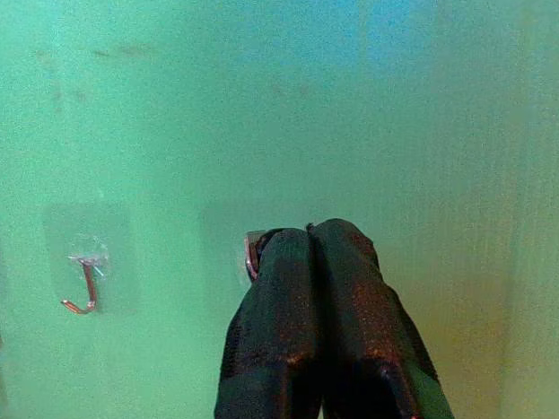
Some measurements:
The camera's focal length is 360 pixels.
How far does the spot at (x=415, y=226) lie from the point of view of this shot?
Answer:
0.134 m
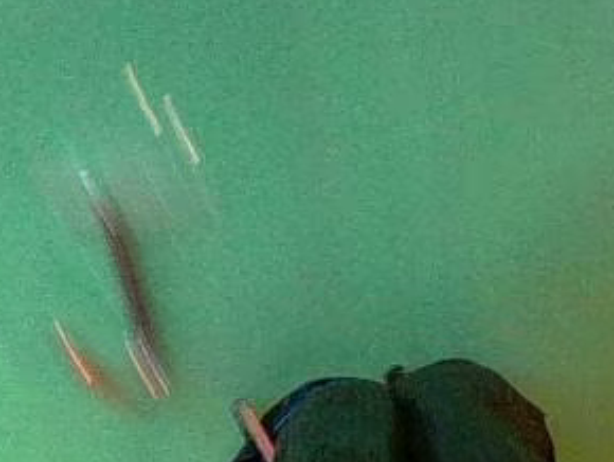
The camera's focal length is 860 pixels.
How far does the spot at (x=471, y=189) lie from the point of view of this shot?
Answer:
0.105 m
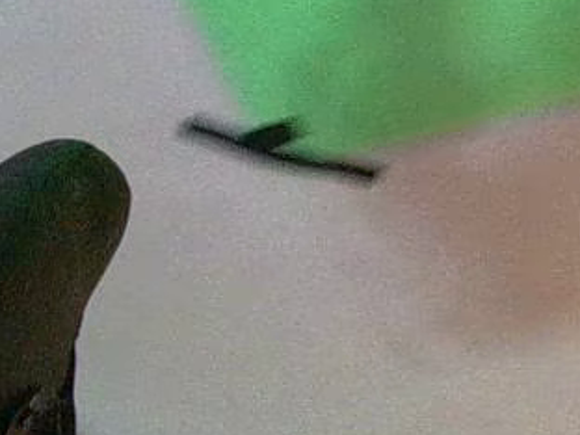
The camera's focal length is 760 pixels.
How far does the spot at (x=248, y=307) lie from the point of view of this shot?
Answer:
0.545 m
